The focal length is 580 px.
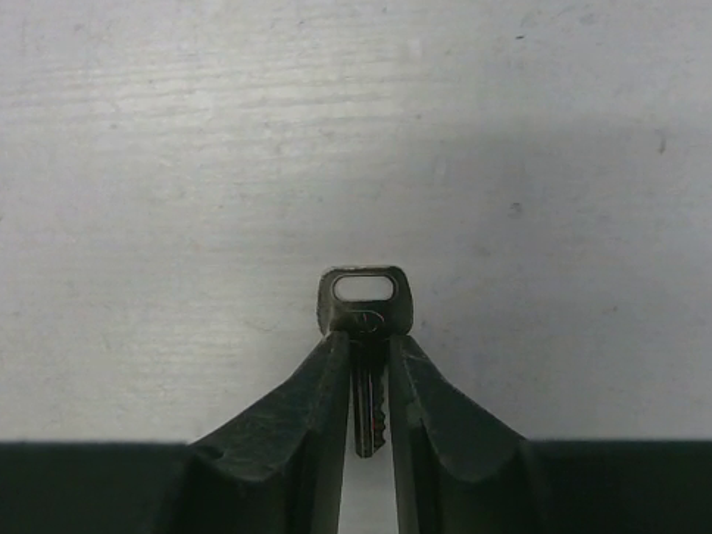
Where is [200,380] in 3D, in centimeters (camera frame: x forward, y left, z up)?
(15.6, 4.1, -3.0)

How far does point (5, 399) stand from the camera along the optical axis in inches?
6.33

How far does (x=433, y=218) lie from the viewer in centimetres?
14.4

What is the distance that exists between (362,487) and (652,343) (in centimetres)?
8.7

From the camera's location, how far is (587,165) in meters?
0.14

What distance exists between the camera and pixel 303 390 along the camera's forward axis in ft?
0.34

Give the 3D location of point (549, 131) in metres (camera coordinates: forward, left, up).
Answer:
(0.139, -0.047, 0.033)

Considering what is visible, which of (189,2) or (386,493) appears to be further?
(386,493)

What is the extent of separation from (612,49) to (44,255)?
0.493 feet

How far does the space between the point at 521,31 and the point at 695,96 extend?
0.04 meters

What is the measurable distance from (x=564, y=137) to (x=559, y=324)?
47 millimetres

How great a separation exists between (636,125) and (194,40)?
108 millimetres

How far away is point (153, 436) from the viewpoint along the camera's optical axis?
0.526 ft

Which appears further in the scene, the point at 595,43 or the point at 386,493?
the point at 386,493

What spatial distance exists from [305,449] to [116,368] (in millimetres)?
100

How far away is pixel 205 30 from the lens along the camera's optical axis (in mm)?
139

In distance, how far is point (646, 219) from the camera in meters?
0.14

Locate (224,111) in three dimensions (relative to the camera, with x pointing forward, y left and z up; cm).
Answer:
(14.3, 3.2, 3.8)

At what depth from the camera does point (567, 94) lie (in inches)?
5.38

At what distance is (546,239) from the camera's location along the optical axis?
0.14 meters
